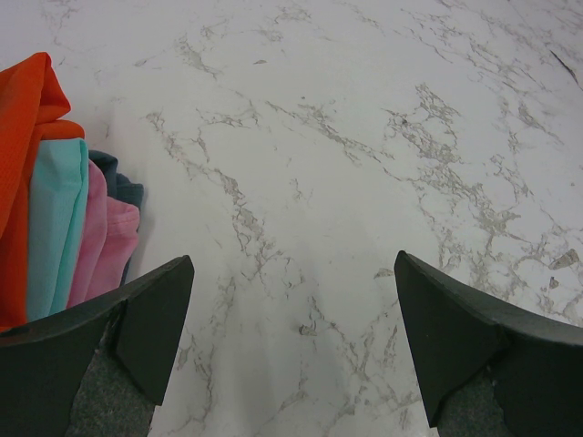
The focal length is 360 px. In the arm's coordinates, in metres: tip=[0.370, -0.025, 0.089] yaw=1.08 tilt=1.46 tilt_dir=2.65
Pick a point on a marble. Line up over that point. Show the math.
Marble: pixel (306, 140)
Going straight down, the gripper lands at: (293, 320)
Gap right in the image ≈ 0.010 m
Gap up in the image ≈ 0.144 m
Image right, in the arm's axes = (cos(yaw), sin(yaw)) = (cos(1.08), sin(1.08)) = (0.471, 0.882)
Image up, in the arm's axes = (-sin(yaw), cos(yaw)) = (-0.882, 0.471)
Move = gap right × image right + gap up × image up = 0.010 × (0.471, 0.882) + 0.144 × (-0.882, 0.471) = (-0.122, 0.077) m
Target = tip + move = (0.370, -0.025) + (-0.122, 0.077) = (0.248, 0.052) m
Distance to move = √((-0.122)² + 0.077²) = 0.144 m
Lined up before the move (within 0.02 m)? 0.144 ≥ 0.02, so no
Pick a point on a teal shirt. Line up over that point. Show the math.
Teal shirt: pixel (59, 182)
Going straight down, the gripper lands at: (293, 320)
Gap right in the image ≈ -0.115 m
Gap up in the image ≈ 0.045 m
Image right, in the arm's axes = (cos(yaw), sin(yaw)) = (cos(1.08), sin(1.08)) = (0.471, 0.882)
Image up, in the arm's axes = (-sin(yaw), cos(yaw)) = (-0.882, 0.471)
Move = gap right × image right + gap up × image up = -0.115 × (0.471, 0.882) + 0.045 × (-0.882, 0.471) = (-0.094, -0.080) m
Target = tip + move = (0.370, -0.025) + (-0.094, -0.080) = (0.276, -0.105) m
Distance to move = √((-0.094)² + (-0.080)²) = 0.123 m
Lined up before the move (within 0.02 m)? 0.123 ≥ 0.02, so no
